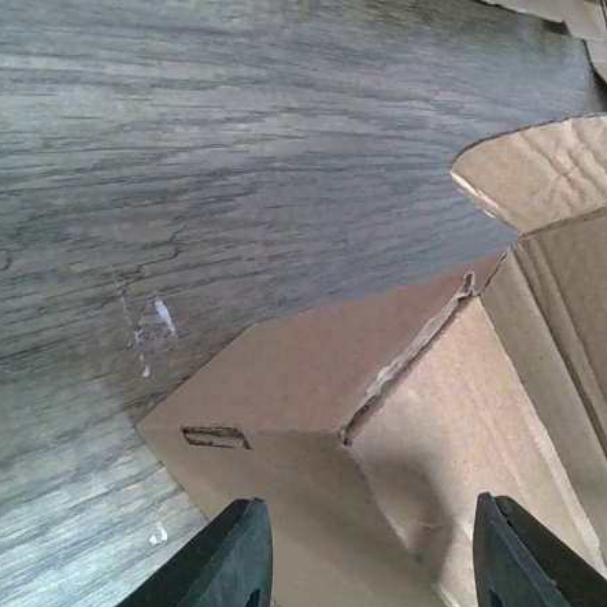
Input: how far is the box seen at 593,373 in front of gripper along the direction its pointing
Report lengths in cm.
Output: 5.4 cm
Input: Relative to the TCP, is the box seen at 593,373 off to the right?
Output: yes
